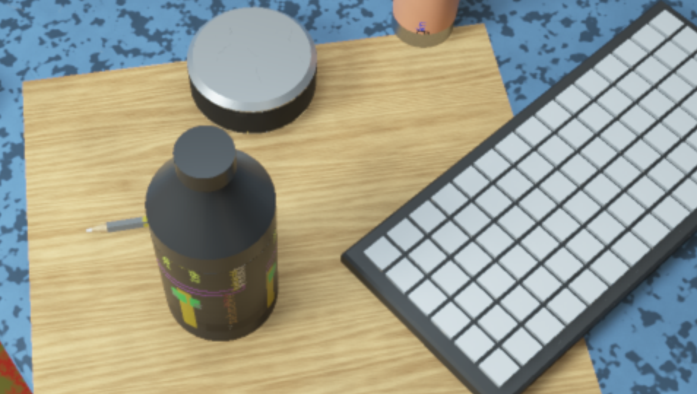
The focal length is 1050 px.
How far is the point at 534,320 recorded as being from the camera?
61.4cm

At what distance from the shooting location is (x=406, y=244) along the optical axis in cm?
63.4

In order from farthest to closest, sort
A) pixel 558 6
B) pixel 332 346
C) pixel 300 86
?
pixel 558 6 > pixel 300 86 > pixel 332 346

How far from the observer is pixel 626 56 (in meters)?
0.71

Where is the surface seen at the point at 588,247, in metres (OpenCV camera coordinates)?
(0.143, 0.030, 0.639)

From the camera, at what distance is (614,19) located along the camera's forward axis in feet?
2.46

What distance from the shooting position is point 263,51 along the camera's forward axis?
26.70 inches

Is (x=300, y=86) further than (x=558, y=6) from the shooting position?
No

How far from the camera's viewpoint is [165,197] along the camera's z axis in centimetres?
51.6

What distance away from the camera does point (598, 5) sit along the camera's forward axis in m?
0.76

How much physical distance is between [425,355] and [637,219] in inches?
6.19

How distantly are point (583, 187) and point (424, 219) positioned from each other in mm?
104

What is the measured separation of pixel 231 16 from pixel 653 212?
0.969 feet

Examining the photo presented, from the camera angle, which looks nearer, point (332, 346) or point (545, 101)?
point (332, 346)

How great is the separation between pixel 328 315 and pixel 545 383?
0.13 m

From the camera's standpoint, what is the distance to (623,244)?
2.104ft

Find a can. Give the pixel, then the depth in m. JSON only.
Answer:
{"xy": [252, 70], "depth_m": 0.670}

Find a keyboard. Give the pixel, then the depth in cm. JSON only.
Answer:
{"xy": [576, 202], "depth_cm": 65.4}

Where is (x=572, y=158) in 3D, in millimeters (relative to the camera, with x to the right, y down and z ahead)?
(141, -24, 674)
